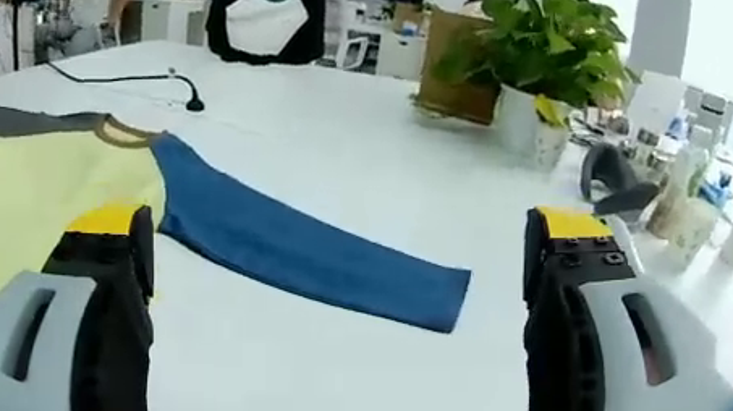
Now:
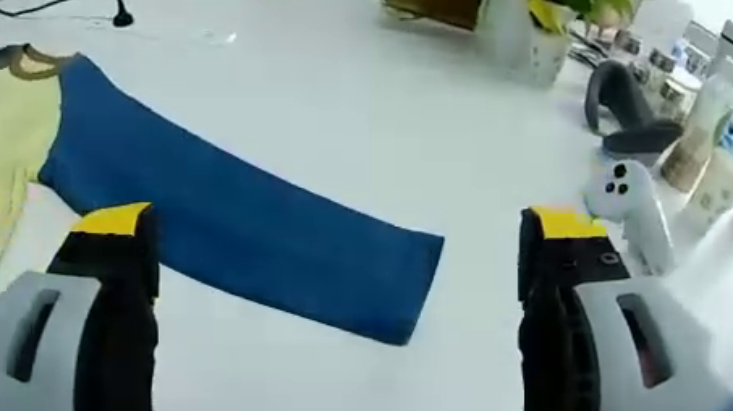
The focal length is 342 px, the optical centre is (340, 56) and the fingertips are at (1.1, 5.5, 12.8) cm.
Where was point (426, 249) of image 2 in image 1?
[456, 279]
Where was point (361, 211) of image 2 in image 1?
[408, 253]
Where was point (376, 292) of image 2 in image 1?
[423, 306]
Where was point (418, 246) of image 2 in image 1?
[450, 278]
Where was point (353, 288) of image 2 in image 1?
[408, 303]
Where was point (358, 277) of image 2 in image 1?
[411, 296]
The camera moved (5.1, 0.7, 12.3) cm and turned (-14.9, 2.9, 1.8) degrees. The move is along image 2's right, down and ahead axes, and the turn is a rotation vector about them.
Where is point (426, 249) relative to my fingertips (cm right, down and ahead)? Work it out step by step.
Same point in image 1: (456, 279)
Lens distortion: too large to triangulate
Depth ≈ 20.2 cm
Right of the camera ≈ 5.9 cm
Down from the camera ≈ 13.2 cm
Offset = (right, down, depth) - fingertips = (5.9, 13.2, 20.2) - (1.1, 5.5, 12.8) = (4.8, 7.7, 7.4) cm
Between the fingers? no
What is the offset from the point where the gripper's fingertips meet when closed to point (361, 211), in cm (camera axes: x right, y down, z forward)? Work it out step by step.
Same point in image 1: (408, 253)
Lens distortion: too large to triangulate
Depth ≈ 23.6 cm
Right of the camera ≈ 1.6 cm
Down from the camera ≈ 11.5 cm
Offset = (right, down, depth) - fingertips = (1.6, 11.5, 23.6) - (1.1, 5.5, 12.8) = (0.5, 6.0, 10.8) cm
Between the fingers? no
